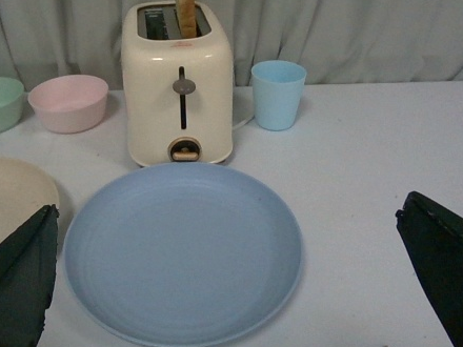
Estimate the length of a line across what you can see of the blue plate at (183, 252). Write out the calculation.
True size ≈ 22.0 cm
Edges: (63, 256), (301, 256)
Apparent size = 301 - 63 = 238 px
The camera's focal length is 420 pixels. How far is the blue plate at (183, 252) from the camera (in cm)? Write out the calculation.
Distance from the camera = focal length · true size / apparent size = 420 · 22.0 / 238 = 38.8 cm
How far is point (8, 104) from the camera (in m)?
0.603
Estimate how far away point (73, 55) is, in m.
0.684
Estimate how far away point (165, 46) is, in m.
0.468
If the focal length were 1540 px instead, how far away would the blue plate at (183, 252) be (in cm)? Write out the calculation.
Distance from the camera = focal length · true size / apparent size = 1540 · 22.0 / 238 = 142.4 cm
